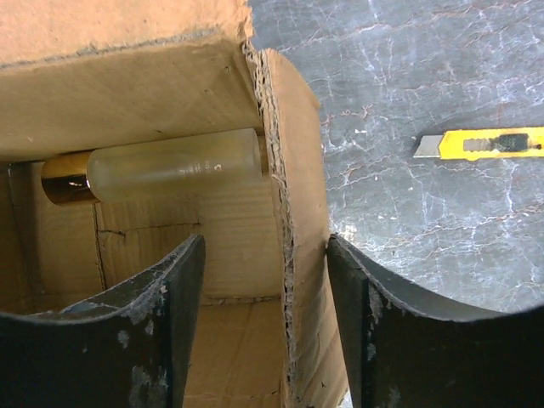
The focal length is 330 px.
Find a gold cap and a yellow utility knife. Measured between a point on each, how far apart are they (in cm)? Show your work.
Gold cap: at (65, 183), depth ≈ 24.9 cm
Yellow utility knife: at (516, 142), depth ≈ 25.8 cm
Difference in the image plane ≈ 35.0 cm
Depth difference = 25.8 - 24.9 = 0.9 cm
Total distance = √(difference in the image plane² + depth difference²) = √(35.0² + 0.9²) = 35.0 cm
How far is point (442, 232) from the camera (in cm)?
27.9
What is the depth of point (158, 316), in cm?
8.7
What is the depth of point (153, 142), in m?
0.25
